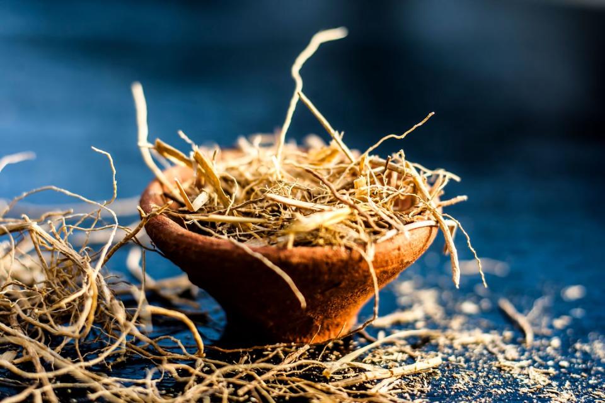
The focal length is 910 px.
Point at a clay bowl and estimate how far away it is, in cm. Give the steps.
Pixel: (266, 290)
Edges: (155, 245), (372, 293)
Apparent size = sqrt((372 - 155)**2 + (293 - 245)**2) = 222 px
True size ~ 5.6 cm
Depth = focal length * true size / apparent size = 910 * 5.6 / 222 = 23.0 cm
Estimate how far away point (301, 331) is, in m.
0.248
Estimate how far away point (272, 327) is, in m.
0.244
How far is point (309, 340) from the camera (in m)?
0.251
